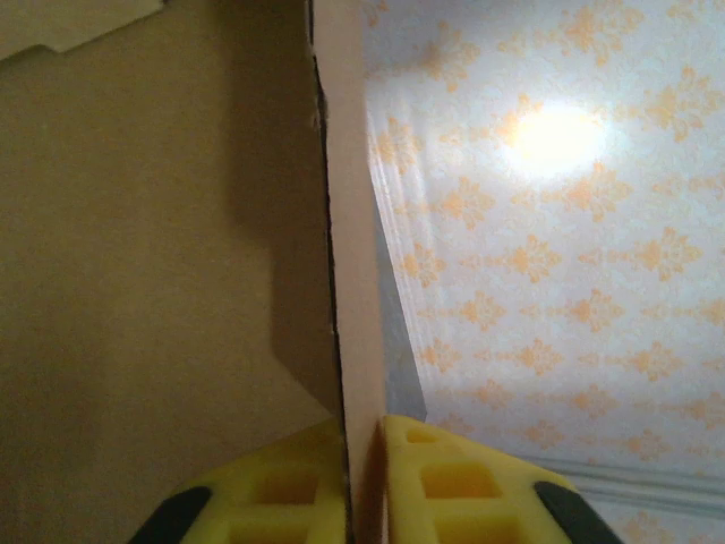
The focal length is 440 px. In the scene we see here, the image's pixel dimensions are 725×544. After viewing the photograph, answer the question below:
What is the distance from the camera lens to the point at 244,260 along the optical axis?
0.109 m

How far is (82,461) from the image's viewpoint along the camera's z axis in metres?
0.124

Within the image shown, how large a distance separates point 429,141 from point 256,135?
358mm

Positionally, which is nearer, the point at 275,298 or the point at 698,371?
the point at 275,298

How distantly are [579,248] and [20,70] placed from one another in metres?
0.460

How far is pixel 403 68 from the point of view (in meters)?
0.410

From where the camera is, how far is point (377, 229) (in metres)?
0.493

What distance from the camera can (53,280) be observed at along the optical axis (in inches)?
4.69

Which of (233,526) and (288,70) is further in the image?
(288,70)

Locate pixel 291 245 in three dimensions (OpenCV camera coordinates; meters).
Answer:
(-0.018, -0.005, 0.106)

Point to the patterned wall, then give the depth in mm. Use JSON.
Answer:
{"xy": [545, 294], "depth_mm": 495}

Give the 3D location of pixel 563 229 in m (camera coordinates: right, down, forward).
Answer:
(0.200, -0.039, 0.448)

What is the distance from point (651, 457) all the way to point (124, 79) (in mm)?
703

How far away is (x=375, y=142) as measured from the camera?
1.496ft

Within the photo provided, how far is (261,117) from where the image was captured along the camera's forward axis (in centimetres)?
10.6

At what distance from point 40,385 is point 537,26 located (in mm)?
406

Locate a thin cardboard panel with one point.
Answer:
[350, 285]

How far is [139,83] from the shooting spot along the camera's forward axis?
0.361 feet
